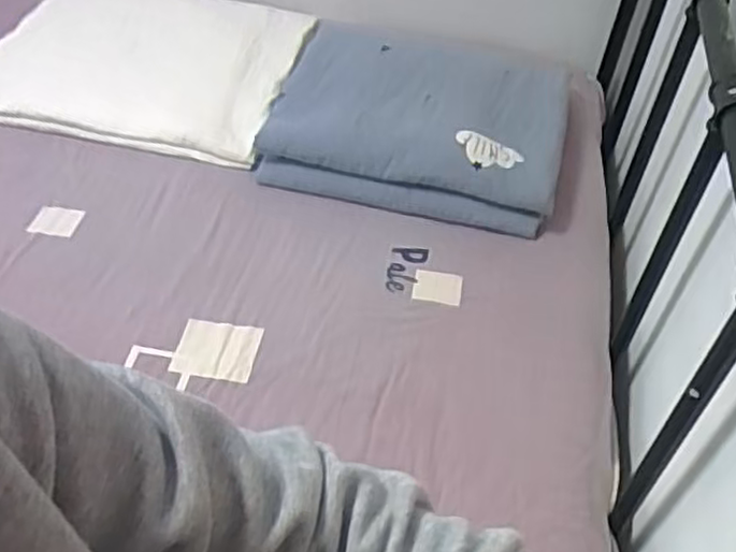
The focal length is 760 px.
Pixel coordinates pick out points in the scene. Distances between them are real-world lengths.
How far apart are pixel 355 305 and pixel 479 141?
37.9 cm

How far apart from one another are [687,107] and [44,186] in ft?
3.749

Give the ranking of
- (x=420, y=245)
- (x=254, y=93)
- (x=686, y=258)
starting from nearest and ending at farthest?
(x=686, y=258) → (x=420, y=245) → (x=254, y=93)

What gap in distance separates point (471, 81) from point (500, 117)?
8.5 centimetres

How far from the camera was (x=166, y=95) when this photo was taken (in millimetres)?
1521

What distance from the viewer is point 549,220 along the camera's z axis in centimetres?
137.0

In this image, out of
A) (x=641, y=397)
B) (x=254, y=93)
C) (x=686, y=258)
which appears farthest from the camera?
(x=254, y=93)

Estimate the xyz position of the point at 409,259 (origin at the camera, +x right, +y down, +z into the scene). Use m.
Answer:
(0.075, -0.029, 1.353)

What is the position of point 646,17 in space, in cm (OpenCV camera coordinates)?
(57.7, -53.5, 158.6)

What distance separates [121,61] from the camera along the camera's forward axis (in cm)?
161.2

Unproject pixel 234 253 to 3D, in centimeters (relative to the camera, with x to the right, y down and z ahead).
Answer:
(-23.7, -3.9, 135.9)

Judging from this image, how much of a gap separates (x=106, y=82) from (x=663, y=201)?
1121mm

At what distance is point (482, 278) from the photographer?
131.9 cm

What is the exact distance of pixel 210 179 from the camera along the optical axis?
57.08 inches

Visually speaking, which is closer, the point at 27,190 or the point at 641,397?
the point at 641,397

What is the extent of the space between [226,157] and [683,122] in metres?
0.828

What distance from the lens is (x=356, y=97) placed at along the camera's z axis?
1447mm

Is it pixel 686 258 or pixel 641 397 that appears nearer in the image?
pixel 686 258

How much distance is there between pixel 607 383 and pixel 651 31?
0.801 metres

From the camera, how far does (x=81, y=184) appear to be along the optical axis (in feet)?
4.636

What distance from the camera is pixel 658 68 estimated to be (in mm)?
1494

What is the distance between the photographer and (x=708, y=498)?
90.9 centimetres
